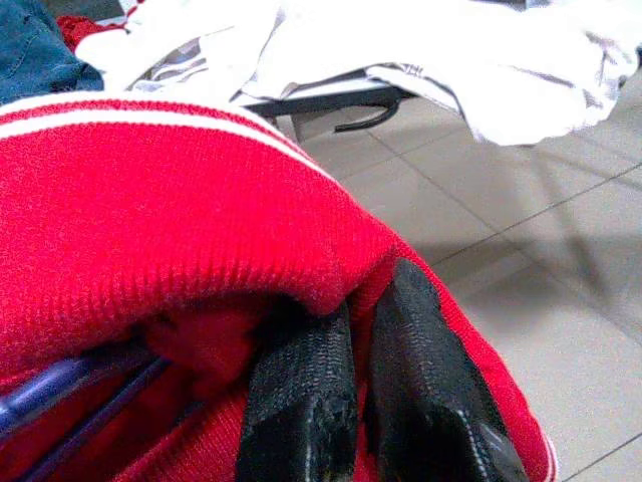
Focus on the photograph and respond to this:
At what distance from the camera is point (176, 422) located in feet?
0.27

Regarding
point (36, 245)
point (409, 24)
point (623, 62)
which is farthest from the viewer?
point (409, 24)

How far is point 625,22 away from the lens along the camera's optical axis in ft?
1.10

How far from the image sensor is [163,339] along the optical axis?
6.5 centimetres

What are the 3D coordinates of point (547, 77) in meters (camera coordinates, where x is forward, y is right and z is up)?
(0.339, 0.191, 0.134)

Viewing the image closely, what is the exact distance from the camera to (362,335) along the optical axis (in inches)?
3.08

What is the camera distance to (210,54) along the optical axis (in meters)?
0.43

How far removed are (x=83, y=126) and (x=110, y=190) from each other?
0.041 ft

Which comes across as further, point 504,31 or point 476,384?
point 504,31

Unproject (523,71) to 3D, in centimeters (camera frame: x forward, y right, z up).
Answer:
(34.5, 17.4, 14.1)

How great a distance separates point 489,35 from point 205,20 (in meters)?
0.29

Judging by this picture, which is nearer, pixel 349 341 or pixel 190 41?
pixel 349 341

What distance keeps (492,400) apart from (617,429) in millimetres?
922

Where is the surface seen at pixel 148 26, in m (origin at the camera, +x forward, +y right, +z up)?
(0.463, -0.196, 0.241)

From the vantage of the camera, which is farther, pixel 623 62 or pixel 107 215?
pixel 623 62

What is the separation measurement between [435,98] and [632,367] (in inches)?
31.03

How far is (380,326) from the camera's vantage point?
0.07 metres

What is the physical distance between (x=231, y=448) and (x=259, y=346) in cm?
2.3

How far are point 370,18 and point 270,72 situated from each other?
0.13 m

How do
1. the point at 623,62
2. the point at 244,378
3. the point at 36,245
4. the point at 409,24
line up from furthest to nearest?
the point at 409,24 → the point at 623,62 → the point at 244,378 → the point at 36,245

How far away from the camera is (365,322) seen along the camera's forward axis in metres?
0.08

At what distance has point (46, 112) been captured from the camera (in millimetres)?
62

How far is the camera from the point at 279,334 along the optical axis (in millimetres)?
65
